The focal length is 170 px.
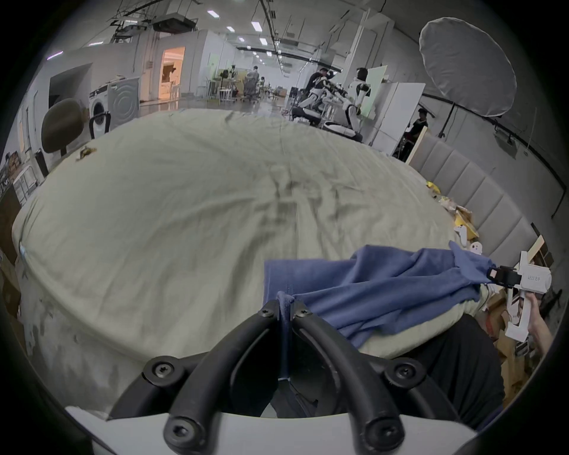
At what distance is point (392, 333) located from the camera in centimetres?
15.6

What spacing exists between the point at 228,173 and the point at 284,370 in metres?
0.324

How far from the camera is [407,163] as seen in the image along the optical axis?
1105 mm

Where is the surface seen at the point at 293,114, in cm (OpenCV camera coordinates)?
(21.0, -262.7, 331.1)

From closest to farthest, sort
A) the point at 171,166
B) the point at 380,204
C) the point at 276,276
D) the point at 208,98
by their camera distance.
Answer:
the point at 276,276, the point at 171,166, the point at 380,204, the point at 208,98

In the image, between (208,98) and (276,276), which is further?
(208,98)

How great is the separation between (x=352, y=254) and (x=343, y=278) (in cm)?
7.2

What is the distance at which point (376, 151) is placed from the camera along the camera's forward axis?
97.5 cm

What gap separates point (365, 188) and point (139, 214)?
0.516 m

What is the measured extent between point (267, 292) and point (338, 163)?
1.594ft

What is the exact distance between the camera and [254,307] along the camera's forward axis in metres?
0.154

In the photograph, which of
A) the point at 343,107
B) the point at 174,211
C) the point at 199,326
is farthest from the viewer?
the point at 343,107

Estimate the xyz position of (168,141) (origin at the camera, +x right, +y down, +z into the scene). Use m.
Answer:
(-0.345, -0.259, 0.379)

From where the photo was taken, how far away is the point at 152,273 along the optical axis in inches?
5.69

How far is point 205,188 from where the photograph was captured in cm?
26.4

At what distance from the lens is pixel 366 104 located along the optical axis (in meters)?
2.821

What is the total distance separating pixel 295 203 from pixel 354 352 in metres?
0.255

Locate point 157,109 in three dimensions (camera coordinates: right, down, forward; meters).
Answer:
(-3.505, -3.295, 2.985)

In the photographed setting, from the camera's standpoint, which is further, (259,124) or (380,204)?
(259,124)

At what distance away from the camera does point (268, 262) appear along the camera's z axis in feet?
0.638

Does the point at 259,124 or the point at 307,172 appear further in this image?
the point at 259,124

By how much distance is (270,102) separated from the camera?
509.2cm

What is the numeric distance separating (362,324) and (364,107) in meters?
4.279
